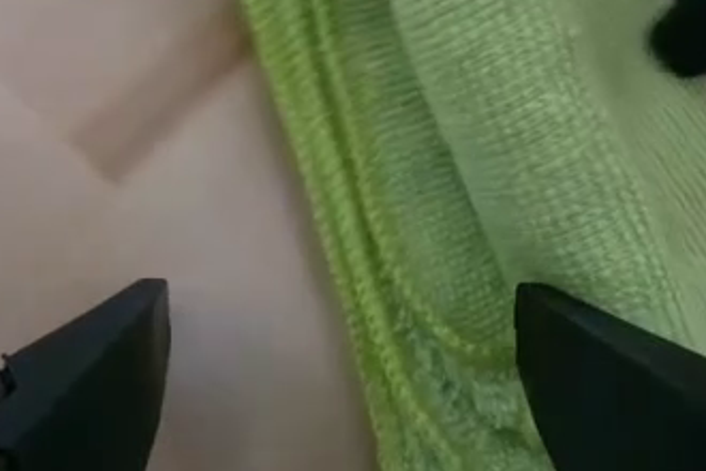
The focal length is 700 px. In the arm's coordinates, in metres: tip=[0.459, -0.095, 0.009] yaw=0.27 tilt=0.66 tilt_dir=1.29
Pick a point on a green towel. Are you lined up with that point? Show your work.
Green towel: at (514, 159)
Going straight down, the gripper lands at: (343, 311)
Offset right in the picture ≈ 0.016 m
Offset up in the picture ≈ 0.020 m
Picture right, in the arm's axes = (cos(yaw), sin(yaw)) = (cos(0.27), sin(0.27)) = (0.964, 0.267)
Picture up, in the arm's axes = (-sin(yaw), cos(yaw)) = (-0.267, 0.964)
Move = offset right × picture right + offset up × picture up = 0.016 × (0.964, 0.267) + 0.020 × (-0.267, 0.964) = (0.010, 0.024) m
Goal = tip + move = (0.459, -0.095) + (0.010, 0.024) = (0.469, -0.071) m
Distance to move = √(0.010² + 0.024²) = 0.026 m
Lined up (within 0.02 m)? 0.026 ≥ 0.02, so no
